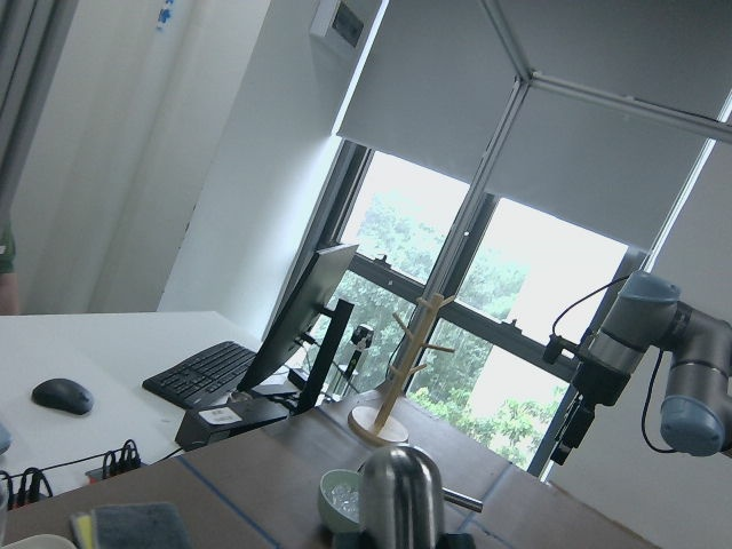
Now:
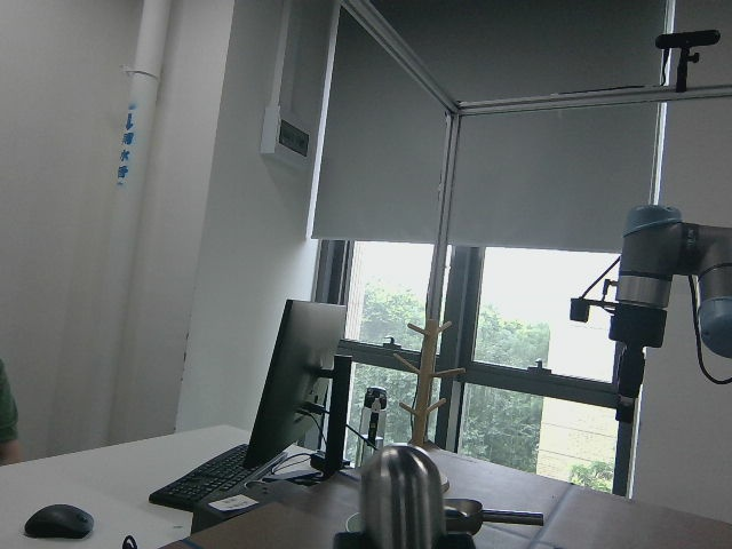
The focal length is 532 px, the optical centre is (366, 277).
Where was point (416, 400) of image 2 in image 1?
[402, 361]
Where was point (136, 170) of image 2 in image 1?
[179, 19]
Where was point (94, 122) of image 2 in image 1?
out of view
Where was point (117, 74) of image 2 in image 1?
out of view
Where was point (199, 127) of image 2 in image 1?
out of view
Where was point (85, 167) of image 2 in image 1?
out of view
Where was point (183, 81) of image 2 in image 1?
out of view
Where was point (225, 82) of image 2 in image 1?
out of view
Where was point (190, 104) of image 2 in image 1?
out of view
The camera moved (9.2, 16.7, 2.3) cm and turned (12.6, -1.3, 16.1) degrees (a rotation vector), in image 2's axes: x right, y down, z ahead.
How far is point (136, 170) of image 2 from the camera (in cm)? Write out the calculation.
Match in image 1: (179, 19)
Lens distortion: small
Without the rotation = (179, 19) rotated by (-12.6, 1.3, -16.1) degrees = (160, 206)
Parallax in y = 206 − 170 = 36 px
Pixels from centre = 206 − 277 = -71 px
Depth = (focal length × move down − pixels from centre × move ahead) / parallax = (532 × 16.7 − (-71) × 2.3) / 36 = (8884.4 − (-163.3)) / 36 = 9047.7 / 36 = 251.3 cm
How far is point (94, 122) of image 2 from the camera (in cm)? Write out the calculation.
Match in image 1: out of view, so can't triangulate
Depth ≈ 248.1 cm
